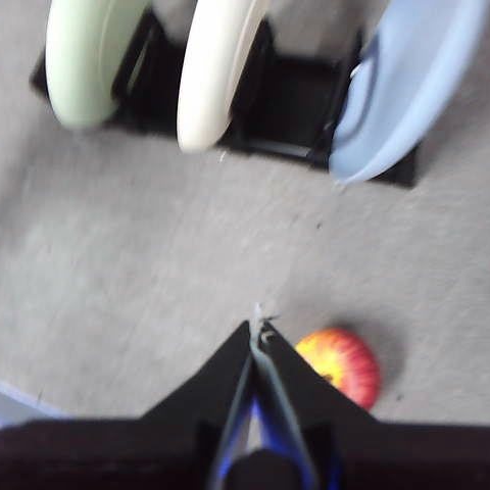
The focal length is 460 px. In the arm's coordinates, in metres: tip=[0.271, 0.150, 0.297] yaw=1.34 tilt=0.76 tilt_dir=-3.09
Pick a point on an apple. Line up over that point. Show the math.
Apple: pixel (340, 365)
Going straight down, the gripper lands at: (340, 386)
Offset right in the image ≈ 0.006 m
Offset up in the image ≈ 0.012 m
Image right, in the arm's axes = (cos(yaw), sin(yaw)) = (cos(1.34), sin(1.34)) = (0.229, 0.973)
Image up, in the arm's axes = (-sin(yaw), cos(yaw)) = (-0.973, 0.229)
Move = offset right × image right + offset up × image up = 0.006 × (0.229, 0.973) + 0.012 × (-0.973, 0.229) = (-0.010, 0.009) m
Target = tip + move = (0.271, 0.150) + (-0.010, 0.009) = (0.261, 0.159) m
Distance to move = √((-0.010)² + 0.009²) = 0.013 m
Lined up already (within 0.02 m)? 0.013 < 0.02, so yes
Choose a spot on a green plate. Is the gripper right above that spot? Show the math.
Green plate: pixel (87, 56)
Going straight down, the gripper lands at: (340, 386)
Offset right in the image ≈ -0.188 m
Offset up in the image ≈ 0.263 m
Image right, in the arm's axes = (cos(yaw), sin(yaw)) = (cos(1.34), sin(1.34)) = (0.229, 0.973)
Image up, in the arm's axes = (-sin(yaw), cos(yaw)) = (-0.973, 0.229)
Move = offset right × image right + offset up × image up = -0.188 × (0.229, 0.973) + 0.263 × (-0.973, 0.229) = (-0.299, -0.123) m
Target = tip + move = (0.271, 0.150) + (-0.299, -0.123) = (-0.028, 0.027) m
Distance to move = √((-0.299)² + (-0.123)²) = 0.323 m
Lined up (within 0.02 m)? 0.323 ≥ 0.02, so no
